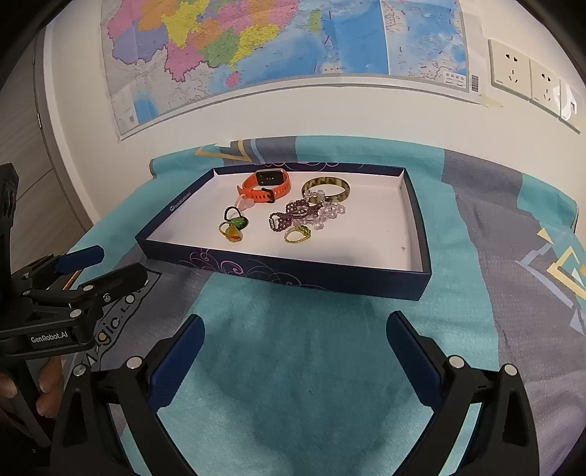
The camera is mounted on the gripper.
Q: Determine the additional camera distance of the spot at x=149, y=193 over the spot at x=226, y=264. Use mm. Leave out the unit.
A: 220
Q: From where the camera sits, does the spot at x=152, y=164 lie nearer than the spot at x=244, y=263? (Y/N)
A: N
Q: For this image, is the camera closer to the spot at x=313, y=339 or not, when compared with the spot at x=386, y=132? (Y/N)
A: Y
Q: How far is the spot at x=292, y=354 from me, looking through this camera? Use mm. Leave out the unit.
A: 138
